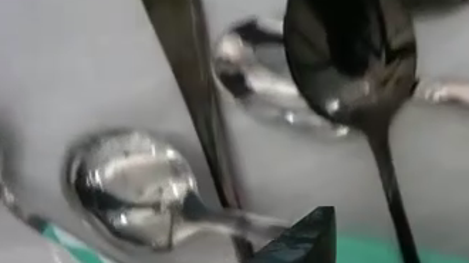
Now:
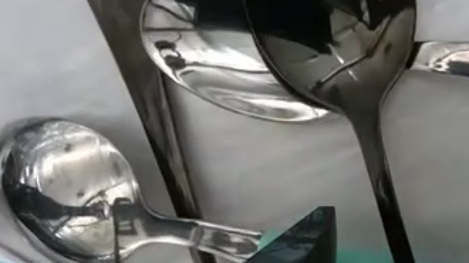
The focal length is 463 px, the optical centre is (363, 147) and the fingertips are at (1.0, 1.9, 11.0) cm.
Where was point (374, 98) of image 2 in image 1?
[385, 119]
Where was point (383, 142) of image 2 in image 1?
[391, 153]
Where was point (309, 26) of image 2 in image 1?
[336, 64]
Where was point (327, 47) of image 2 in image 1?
[350, 80]
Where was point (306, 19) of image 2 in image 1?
[334, 59]
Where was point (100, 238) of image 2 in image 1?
[156, 226]
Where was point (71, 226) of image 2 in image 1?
[131, 217]
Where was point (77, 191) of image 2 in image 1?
[136, 188]
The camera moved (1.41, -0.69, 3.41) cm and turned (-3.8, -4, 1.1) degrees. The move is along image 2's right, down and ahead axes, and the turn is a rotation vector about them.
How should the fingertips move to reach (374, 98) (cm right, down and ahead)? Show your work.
In image 1: (385, 119)
Lens distortion: small
With the camera's turn undone = (385, 119) rotated by (3.8, 4, -1.1) degrees = (417, 87)
Shift in x = 417 − 374 = 43 px
Pixels from centre = 417 − 363 = 54 px
Depth = (focal length × move right − pixels from centre × move ahead) ÷ shift = (463 × 1.41 − 54 × 3.41) ÷ 43 = (652.83 − 184.14) ÷ 43 = 468.69 ÷ 43 = 10.9 cm
Right of the camera = (x − centre x) × depth ÷ focal length = (374 − 363) × 10.9 ÷ 463 = 0.3 cm
Down from the camera = (y − centre y) × depth ÷ focal length = (98 − 147) × 10.9 ÷ 463 = -1.2 cm
From the fingertips = (right, down, depth) − fingertips = (0.3, -1.2, 10.9) − (1.0, 1.9, 11.0) = (-0.7, -3.1, -0.1) cm
Would closing now pinch that exact spot? no
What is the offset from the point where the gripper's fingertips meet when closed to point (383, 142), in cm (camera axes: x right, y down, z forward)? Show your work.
In image 1: (391, 153)
Lens distortion: small
With the camera's turn undone = (391, 153) rotated by (3.8, 4, -1.1) degrees = (424, 121)
Shift in x = 424 − 383 = 41 px
Pixels from centre = 424 − 363 = 61 px
Depth = (focal length × move right − pixels from centre × move ahead) ÷ shift = (463 × 1.41 − 61 × 3.41) ÷ 41 = (652.83 − 208.01) ÷ 41 = 444.82 ÷ 41 = 10.8 cm
Right of the camera = (x − centre x) × depth ÷ focal length = (383 − 363) × 10.8 ÷ 463 = 0.5 cm
Down from the camera = (y − centre y) × depth ÷ focal length = (142 − 147) × 10.8 ÷ 463 = -0.1 cm
From the fingertips = (right, down, depth) − fingertips = (0.5, -0.1, 10.8) − (1.0, 1.9, 11.0) = (-0.5, -2.0, -0.2) cm
Would closing now pinch that exact spot? no
